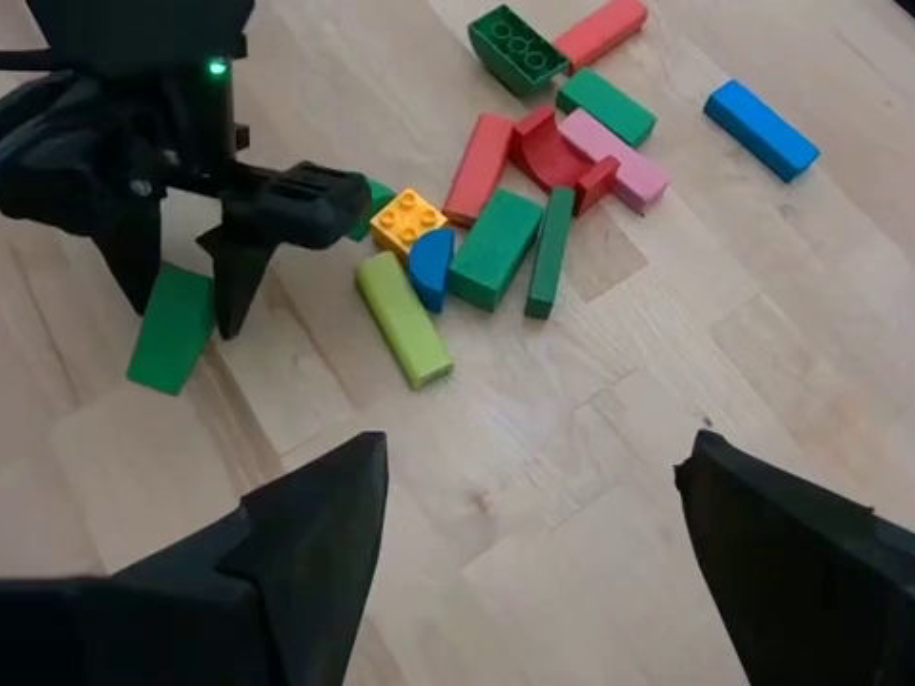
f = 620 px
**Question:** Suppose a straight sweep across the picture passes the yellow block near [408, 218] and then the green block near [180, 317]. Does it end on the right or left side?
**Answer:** left

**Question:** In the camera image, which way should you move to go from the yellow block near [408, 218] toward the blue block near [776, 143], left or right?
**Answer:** right

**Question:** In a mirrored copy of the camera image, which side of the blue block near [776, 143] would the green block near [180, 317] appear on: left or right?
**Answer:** right

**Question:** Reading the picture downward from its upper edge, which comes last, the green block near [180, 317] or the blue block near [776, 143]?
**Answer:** the green block

